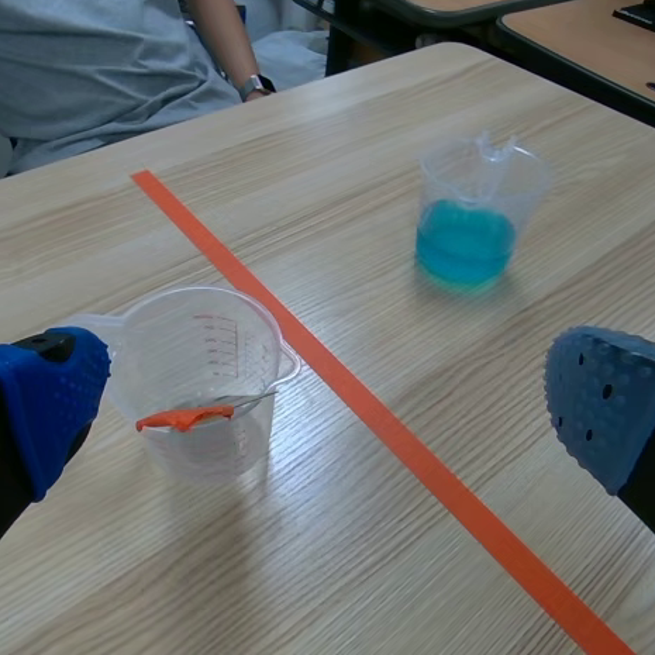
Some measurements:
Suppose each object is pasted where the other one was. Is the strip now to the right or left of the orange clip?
left
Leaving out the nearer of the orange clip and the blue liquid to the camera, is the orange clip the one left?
no
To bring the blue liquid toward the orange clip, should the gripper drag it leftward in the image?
yes
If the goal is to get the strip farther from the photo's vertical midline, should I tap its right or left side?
left
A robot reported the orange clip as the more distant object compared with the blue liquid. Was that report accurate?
no
